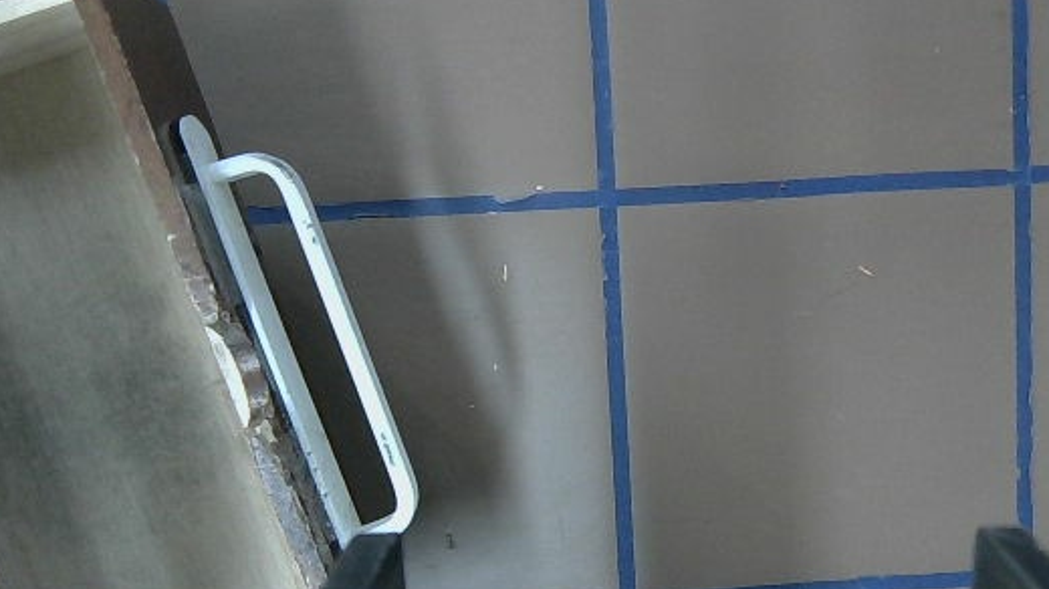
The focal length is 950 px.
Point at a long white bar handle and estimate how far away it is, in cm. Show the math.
Location: (214, 174)
Edge pixels: (256, 338), (348, 303)
Size in the image = √((348 − 256)² + (338 − 303)²) = 98 px
Physical size ≈ 3.7 cm
Distance = focal length × physical size ÷ size in the image = 950 × 3.7 ÷ 98 = 35.9 cm
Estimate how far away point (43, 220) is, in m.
0.394
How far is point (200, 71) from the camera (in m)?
0.507
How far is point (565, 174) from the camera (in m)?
0.522
